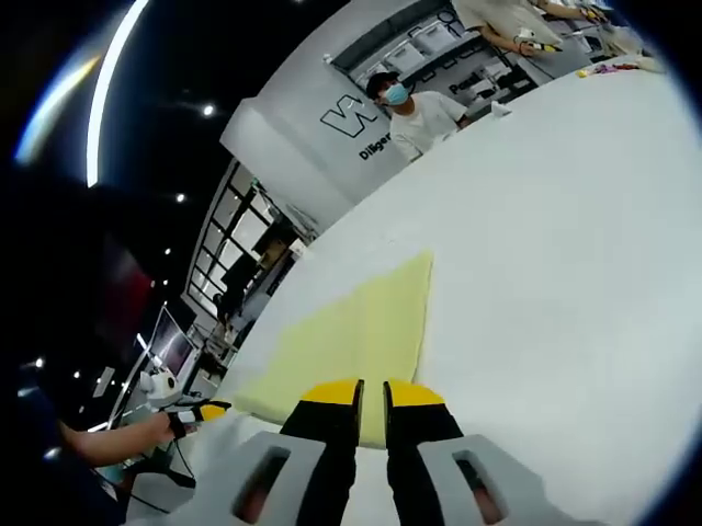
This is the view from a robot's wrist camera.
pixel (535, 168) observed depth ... 22.6 cm.
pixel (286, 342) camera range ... 43.1 cm.
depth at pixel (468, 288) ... 19.4 cm.
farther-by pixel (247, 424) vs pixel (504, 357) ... 16.7 cm.
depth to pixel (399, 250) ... 35.8 cm.
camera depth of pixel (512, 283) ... 15.9 cm.
